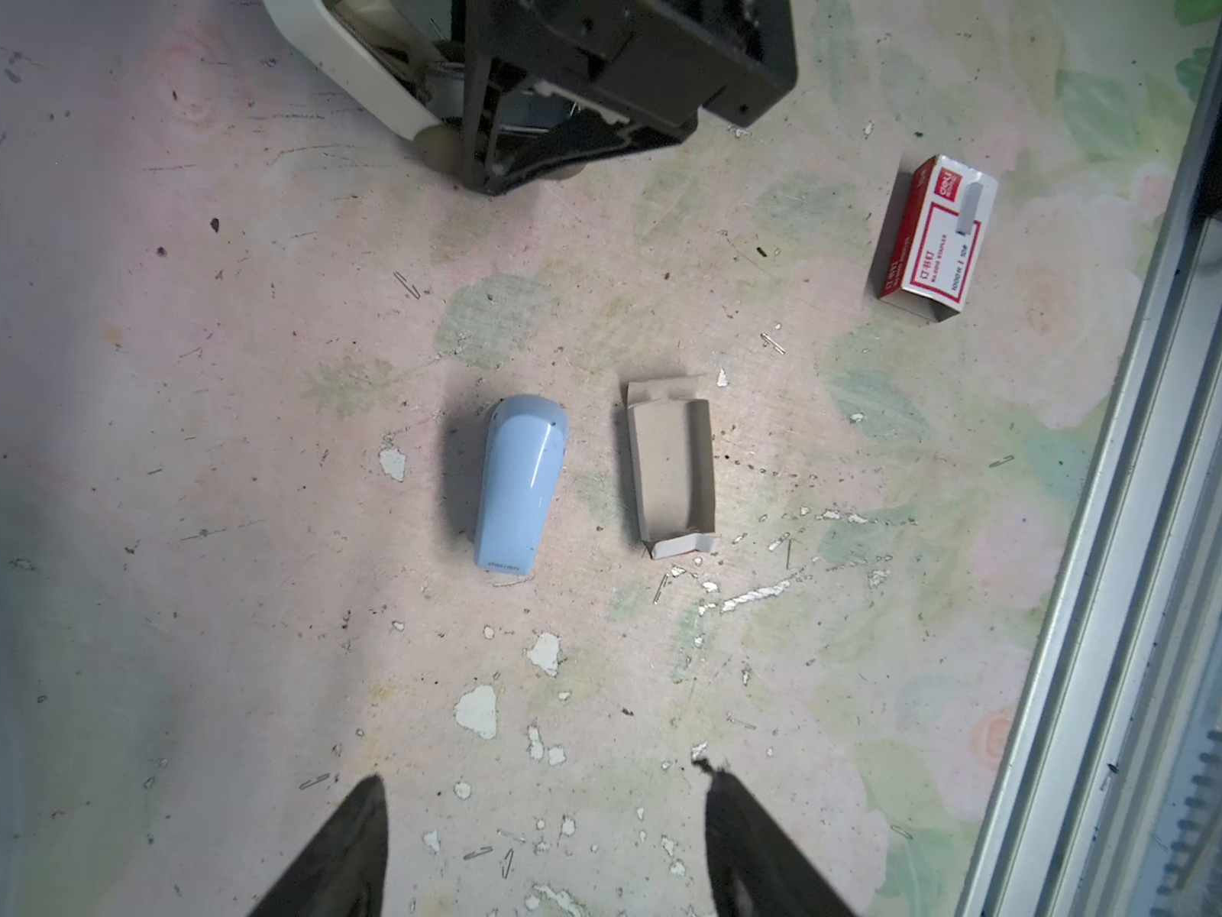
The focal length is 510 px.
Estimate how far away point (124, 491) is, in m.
0.189
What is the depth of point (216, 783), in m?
0.201
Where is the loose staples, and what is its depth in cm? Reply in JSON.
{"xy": [407, 283], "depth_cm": 19.6}
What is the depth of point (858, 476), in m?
0.225
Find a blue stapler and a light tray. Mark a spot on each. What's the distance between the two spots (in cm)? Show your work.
Blue stapler: at (518, 484), depth ~ 17.0 cm
Light tray: at (682, 543), depth ~ 20.0 cm
Gap in the image plane ~ 6.6 cm
Depth gap = 20.0 - 17.0 = 3.0 cm
Straight-line distance = sqrt(gap in the image plane**2 + depth gap**2) = sqrt(6.6**2 + 3.0**2) = 7.2 cm
